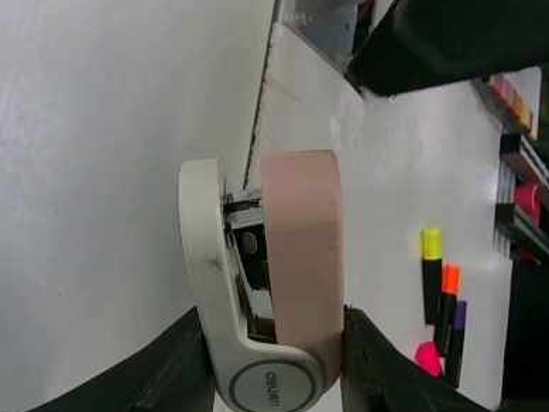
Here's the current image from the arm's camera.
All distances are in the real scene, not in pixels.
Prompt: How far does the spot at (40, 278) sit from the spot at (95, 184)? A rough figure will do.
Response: 56 millimetres.

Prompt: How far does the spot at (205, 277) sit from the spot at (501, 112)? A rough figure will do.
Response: 771 millimetres.

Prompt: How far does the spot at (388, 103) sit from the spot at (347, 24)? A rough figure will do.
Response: 93 millimetres.

